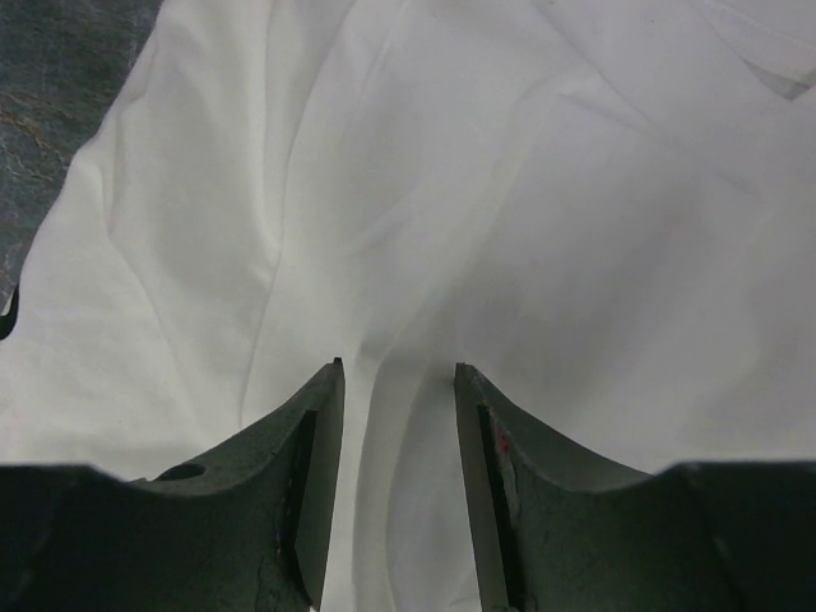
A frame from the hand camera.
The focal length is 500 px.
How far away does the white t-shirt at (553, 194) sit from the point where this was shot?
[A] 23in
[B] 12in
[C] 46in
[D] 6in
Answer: D
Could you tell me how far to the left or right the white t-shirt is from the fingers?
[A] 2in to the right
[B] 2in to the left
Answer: A
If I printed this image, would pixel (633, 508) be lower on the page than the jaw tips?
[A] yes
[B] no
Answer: A
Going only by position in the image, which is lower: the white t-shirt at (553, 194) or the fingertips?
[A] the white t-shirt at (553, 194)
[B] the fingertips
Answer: B
